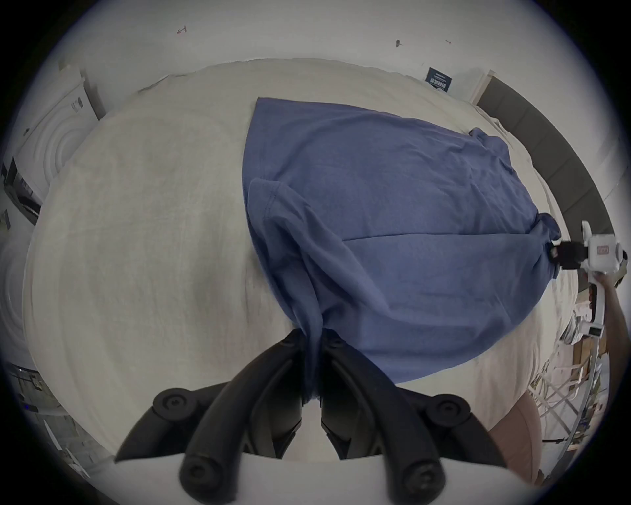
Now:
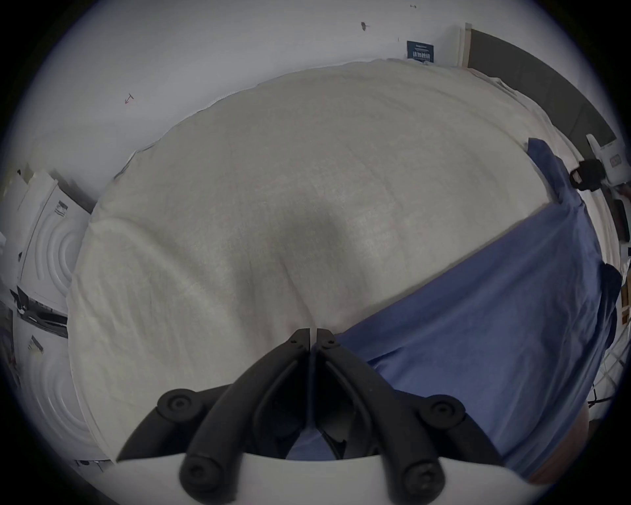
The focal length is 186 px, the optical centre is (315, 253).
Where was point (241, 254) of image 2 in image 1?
[260, 120]
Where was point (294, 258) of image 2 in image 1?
[294, 127]
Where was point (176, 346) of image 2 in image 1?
[180, 160]
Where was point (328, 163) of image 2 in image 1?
[329, 102]
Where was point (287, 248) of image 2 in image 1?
[291, 123]
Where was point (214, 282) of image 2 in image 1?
[234, 129]
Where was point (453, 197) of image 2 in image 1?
[404, 137]
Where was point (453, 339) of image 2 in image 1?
[388, 187]
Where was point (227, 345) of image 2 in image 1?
[229, 154]
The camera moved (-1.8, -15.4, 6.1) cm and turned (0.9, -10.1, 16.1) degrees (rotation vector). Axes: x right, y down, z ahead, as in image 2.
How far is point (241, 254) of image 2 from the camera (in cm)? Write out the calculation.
Same point in image 1: (260, 120)
Lens distortion: too large to triangulate
Estimated depth ≈ 15.9 cm
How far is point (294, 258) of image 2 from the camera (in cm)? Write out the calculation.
Same point in image 1: (294, 127)
Lens distortion: too large to triangulate
Estimated depth ≈ 15.0 cm
